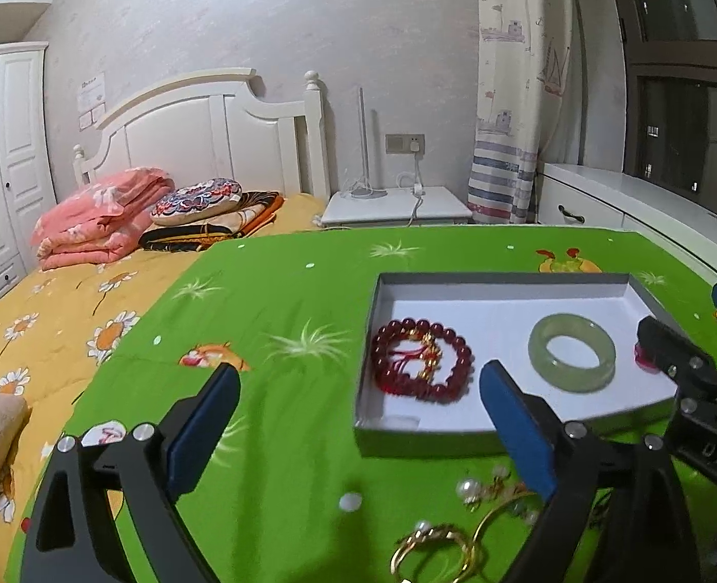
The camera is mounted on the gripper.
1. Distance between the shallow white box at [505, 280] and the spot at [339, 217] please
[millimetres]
852 mm
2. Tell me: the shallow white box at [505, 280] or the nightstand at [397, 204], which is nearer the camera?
the shallow white box
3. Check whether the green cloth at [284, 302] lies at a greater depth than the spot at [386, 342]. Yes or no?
yes
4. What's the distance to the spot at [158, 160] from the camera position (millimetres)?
1271 mm
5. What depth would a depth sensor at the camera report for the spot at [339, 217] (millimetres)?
1072 mm
